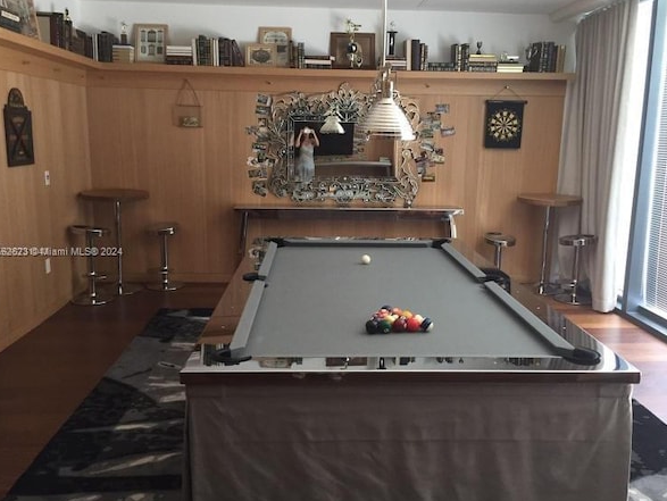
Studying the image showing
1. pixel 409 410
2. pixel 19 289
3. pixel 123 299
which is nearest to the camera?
pixel 409 410

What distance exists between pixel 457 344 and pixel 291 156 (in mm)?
4081

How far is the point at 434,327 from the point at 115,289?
168 inches

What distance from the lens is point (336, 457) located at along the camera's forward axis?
201cm

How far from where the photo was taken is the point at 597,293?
17.5 ft

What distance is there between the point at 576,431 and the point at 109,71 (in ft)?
17.2

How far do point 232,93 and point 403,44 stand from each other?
1.68 m

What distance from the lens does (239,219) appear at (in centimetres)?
605

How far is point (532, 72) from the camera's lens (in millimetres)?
5838

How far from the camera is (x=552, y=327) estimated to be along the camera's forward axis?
2.31 meters

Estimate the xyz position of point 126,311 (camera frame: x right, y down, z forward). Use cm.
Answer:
(-172, 51, 517)

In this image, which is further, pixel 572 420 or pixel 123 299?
pixel 123 299

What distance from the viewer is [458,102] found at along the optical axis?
5980mm

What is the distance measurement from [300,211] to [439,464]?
393 centimetres

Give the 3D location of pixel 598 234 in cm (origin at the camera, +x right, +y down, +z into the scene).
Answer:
(231, -14, 540)

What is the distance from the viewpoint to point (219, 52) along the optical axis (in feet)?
18.6

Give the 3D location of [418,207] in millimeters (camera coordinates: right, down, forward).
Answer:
(819, -415, 5962)

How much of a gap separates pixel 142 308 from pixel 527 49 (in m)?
4.29

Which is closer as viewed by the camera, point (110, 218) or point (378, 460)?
point (378, 460)

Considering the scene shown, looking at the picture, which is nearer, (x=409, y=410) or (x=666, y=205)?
(x=409, y=410)

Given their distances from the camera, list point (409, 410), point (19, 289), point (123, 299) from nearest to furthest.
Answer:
point (409, 410) < point (19, 289) < point (123, 299)

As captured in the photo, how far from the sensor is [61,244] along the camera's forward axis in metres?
5.31

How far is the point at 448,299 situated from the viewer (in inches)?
108
